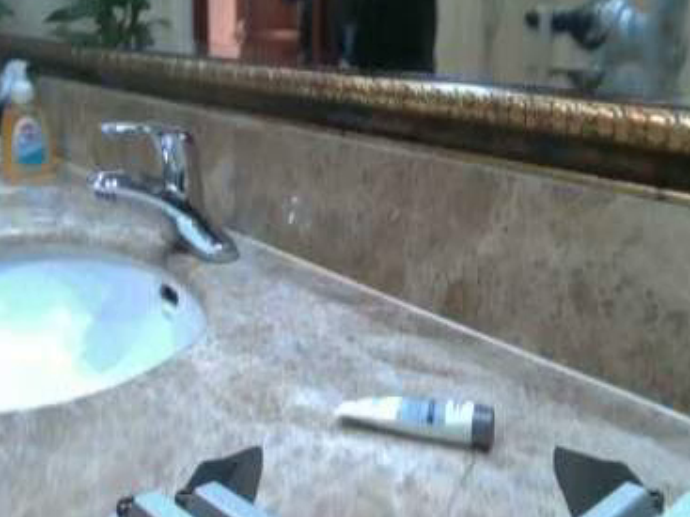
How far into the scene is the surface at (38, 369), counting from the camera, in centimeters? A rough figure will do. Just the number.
56
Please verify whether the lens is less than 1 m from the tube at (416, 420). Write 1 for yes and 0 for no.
1
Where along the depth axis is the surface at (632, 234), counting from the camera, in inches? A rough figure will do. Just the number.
19
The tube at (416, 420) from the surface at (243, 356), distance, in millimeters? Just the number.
185
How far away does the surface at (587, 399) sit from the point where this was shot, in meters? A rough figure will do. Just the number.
0.49
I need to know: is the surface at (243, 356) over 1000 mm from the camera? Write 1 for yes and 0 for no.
0
